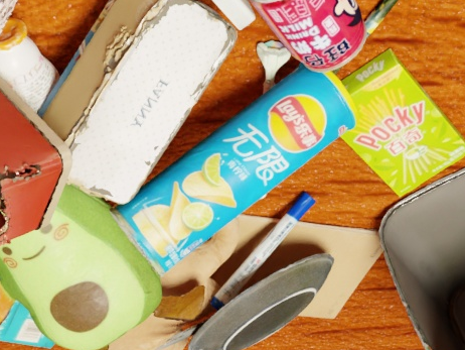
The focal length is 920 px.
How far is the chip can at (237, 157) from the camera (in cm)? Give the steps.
Opposite edges: (136, 243), (342, 84)
True span across the line of sight ≈ 21.4 cm
Apparent span = √((342 - 136)² + (243 - 84)²) = 260 px
Depth = focal length · true span / apparent span = 920 · 21.4 / 260 = 75.7 cm
